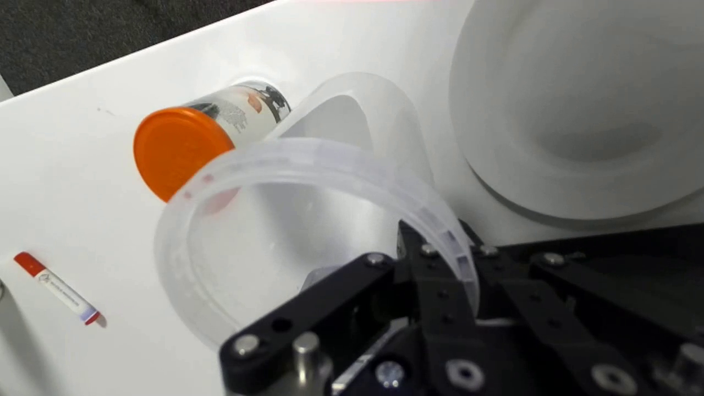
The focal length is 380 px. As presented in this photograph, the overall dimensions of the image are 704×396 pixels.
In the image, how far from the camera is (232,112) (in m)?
0.28

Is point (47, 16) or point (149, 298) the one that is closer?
point (149, 298)

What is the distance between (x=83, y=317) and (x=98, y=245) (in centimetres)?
13.0

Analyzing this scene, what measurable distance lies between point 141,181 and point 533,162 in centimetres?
42.0

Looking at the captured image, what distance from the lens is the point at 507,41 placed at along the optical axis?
11.90 inches

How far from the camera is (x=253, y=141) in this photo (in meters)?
0.29

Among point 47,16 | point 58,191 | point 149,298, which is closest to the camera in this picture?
point 58,191

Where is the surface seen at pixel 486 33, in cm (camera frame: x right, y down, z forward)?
(11.3, -13.2, 30.3)

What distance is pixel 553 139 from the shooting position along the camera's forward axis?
32.5 cm

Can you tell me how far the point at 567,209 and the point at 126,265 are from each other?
0.53 meters

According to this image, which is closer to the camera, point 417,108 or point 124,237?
point 417,108

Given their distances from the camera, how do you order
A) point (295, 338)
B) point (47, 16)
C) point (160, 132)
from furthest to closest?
point (47, 16) → point (160, 132) → point (295, 338)

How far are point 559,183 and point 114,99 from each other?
0.45m

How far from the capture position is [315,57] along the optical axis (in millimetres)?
343

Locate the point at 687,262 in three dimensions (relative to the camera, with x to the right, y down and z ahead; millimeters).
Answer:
(283, 54, 313)

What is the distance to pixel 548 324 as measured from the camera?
0.09m

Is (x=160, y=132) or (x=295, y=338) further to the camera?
(x=160, y=132)

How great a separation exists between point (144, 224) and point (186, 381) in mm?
290

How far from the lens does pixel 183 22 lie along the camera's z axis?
1.28m

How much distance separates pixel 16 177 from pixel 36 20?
1.31 meters

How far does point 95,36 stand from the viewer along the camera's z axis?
1.37 meters

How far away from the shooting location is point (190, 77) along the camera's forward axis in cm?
37.3

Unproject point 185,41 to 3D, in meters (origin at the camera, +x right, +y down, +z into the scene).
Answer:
(-0.153, -0.149, 0.359)
